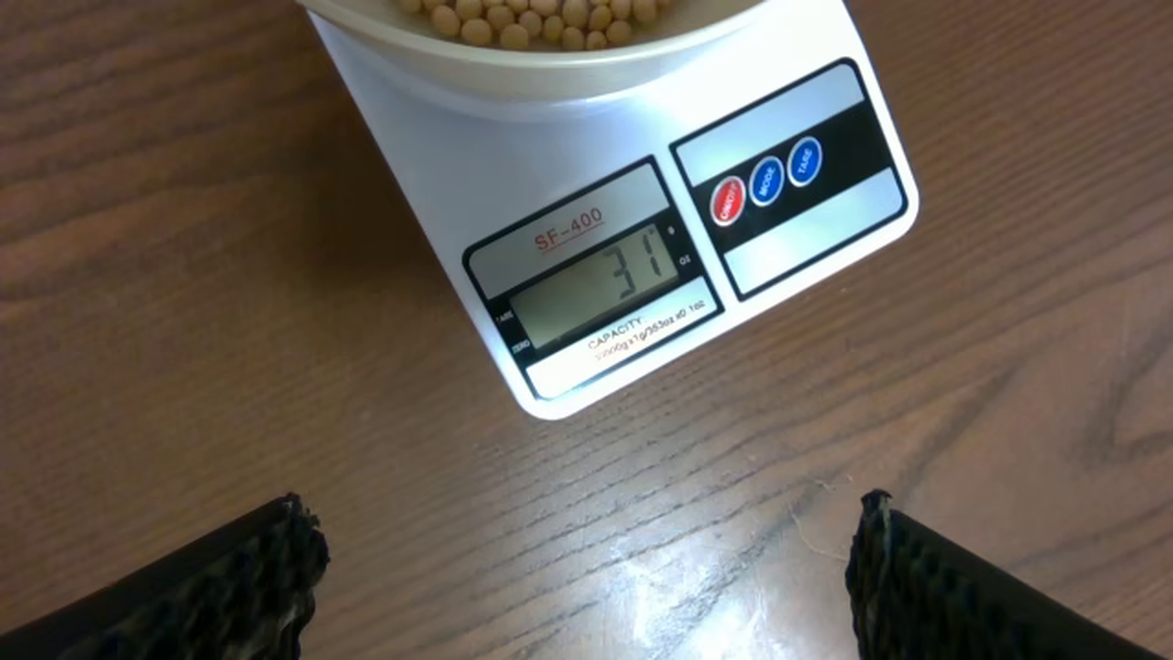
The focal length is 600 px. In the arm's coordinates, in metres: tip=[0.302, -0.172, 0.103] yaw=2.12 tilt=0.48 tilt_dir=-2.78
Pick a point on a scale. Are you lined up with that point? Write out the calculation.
Scale: at (636, 213)
Spot straight below the gripper: (556, 432)
Gap right in the image ≈ 0.024 m
Gap up in the image ≈ 0.072 m
Image right, in the arm's axes = (cos(yaw), sin(yaw)) = (cos(2.12), sin(2.12)) = (-0.522, 0.853)
Image up, in the arm's axes = (-sin(yaw), cos(yaw)) = (-0.853, -0.522)
Move = gap right × image right + gap up × image up = 0.024 × (-0.522, 0.853) + 0.072 × (-0.853, -0.522) = (-0.074, -0.017) m
New position = tip + move = (0.302, -0.172) + (-0.074, -0.017) = (0.228, -0.189) m
Length of the move = √((-0.074)² + (-0.017)²) = 0.076 m
Lined up (within 0.02 m)? 0.076 ≥ 0.02, so no
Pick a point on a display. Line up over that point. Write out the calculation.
Display: at (629, 268)
Spot straight below the gripper: (556, 432)
Gap right in the image ≈ 0.022 m
Gap up in the image ≈ 0.055 m
Image right, in the arm's axes = (cos(yaw), sin(yaw)) = (cos(2.12), sin(2.12)) = (-0.522, 0.853)
Image up, in the arm's axes = (-sin(yaw), cos(yaw)) = (-0.853, -0.522)
Move = gap right × image right + gap up × image up = 0.022 × (-0.522, 0.853) + 0.055 × (-0.853, -0.522) = (-0.058, -0.010) m
New position = tip + move = (0.302, -0.172) + (-0.058, -0.010) = (0.244, -0.182) m
Length of the move = √((-0.058)² + (-0.010)²) = 0.059 m
Lined up to begin with (within 0.02 m)? 0.059 ≥ 0.02, so no
